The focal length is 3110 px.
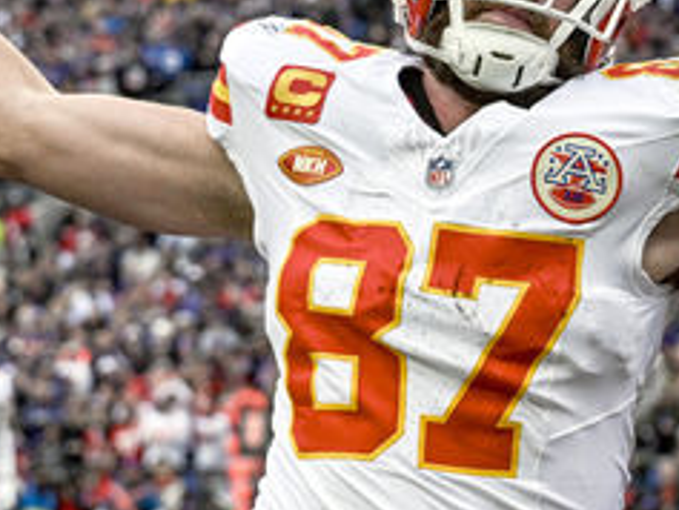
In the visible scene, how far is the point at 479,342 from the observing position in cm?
371

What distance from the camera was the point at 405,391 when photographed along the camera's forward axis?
3.74 m

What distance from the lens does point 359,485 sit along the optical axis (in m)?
3.75

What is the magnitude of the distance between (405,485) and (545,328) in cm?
25

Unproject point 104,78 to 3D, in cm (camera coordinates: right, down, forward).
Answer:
(-278, -209, 3678)

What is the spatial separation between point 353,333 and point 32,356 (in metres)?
24.5

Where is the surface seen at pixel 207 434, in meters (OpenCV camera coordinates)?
(-1.04, 1.42, 24.60)

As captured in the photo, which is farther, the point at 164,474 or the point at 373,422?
the point at 164,474

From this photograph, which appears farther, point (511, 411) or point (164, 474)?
point (164, 474)

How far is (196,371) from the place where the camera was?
26.0 m

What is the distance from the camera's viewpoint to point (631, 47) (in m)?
33.7

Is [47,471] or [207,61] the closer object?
[47,471]

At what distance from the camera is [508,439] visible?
3750 millimetres

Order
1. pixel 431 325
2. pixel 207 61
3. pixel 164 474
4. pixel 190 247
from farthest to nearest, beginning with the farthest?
pixel 207 61
pixel 190 247
pixel 164 474
pixel 431 325

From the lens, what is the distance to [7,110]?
387 cm

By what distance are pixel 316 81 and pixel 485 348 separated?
412 millimetres

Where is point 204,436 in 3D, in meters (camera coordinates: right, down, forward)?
(-1.07, 1.44, 24.61)

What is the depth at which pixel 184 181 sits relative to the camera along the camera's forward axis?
398 centimetres

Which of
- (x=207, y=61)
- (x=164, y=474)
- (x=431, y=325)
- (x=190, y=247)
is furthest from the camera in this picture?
(x=207, y=61)

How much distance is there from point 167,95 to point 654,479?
14.0m

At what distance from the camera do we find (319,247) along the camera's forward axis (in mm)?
3815

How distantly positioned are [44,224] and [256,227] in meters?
29.7

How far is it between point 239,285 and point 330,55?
83.9ft
